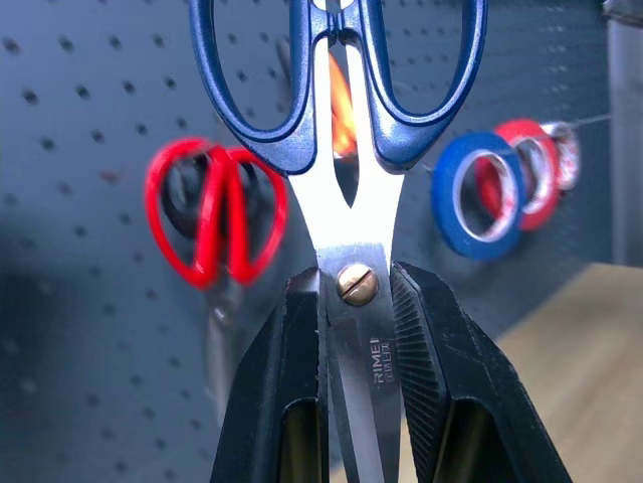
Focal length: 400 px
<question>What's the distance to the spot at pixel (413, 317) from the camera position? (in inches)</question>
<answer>It's roughly 3.1 inches from the lens.</answer>
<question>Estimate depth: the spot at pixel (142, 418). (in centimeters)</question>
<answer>Around 27.3 centimeters.</answer>
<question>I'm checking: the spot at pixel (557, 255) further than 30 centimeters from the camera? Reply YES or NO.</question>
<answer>YES</answer>
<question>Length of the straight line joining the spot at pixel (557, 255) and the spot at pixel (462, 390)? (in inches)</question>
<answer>About 23.8 inches, straight-line.</answer>
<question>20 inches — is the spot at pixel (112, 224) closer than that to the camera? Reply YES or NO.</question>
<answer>YES</answer>
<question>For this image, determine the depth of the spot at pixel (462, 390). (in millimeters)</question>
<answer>Maybe 61 millimeters.</answer>
